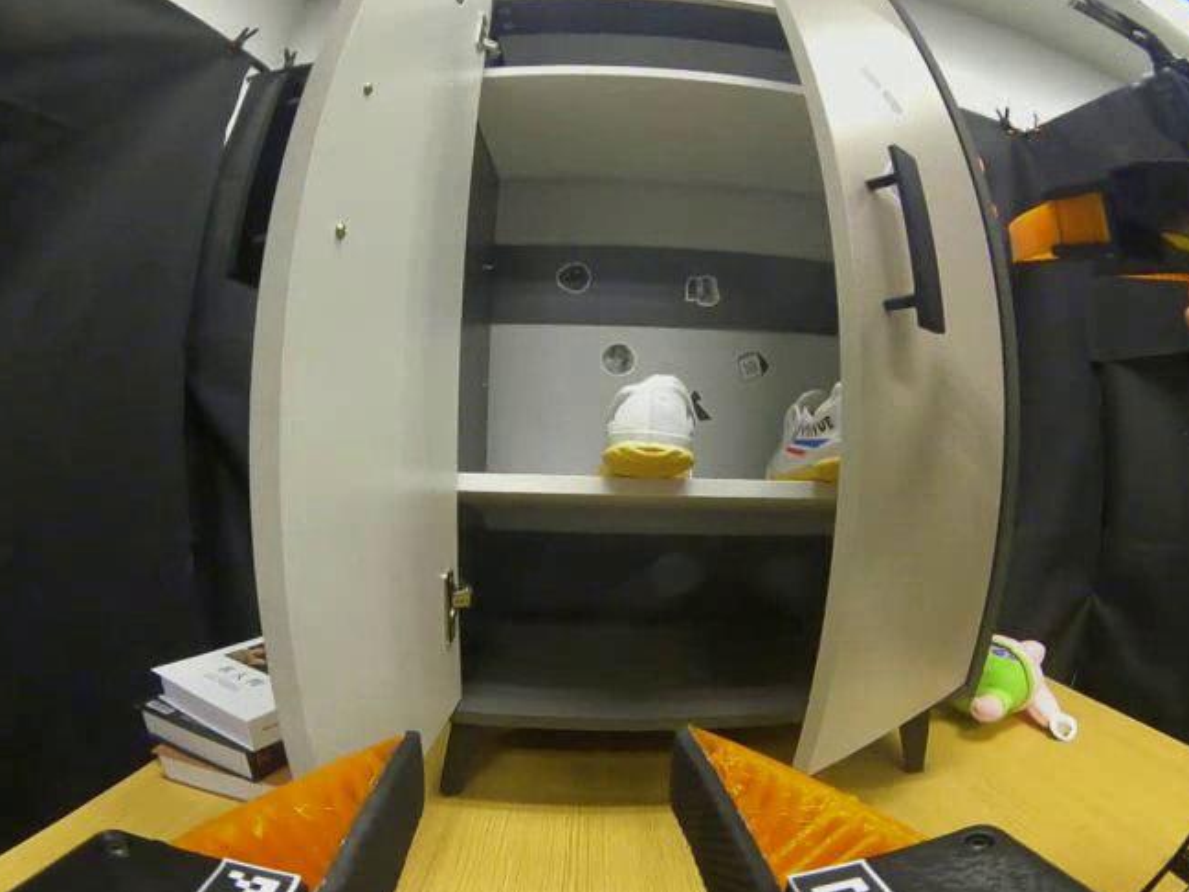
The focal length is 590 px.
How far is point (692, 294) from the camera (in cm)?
69.6
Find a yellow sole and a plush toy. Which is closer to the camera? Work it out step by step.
Yellow sole: pixel (632, 457), depth ≈ 40.9 cm
Plush toy: pixel (1015, 687), depth ≈ 48.4 cm
Depths: 40.9 < 48.4
Closer: yellow sole
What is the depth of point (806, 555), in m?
0.692
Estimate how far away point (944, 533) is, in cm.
36.7
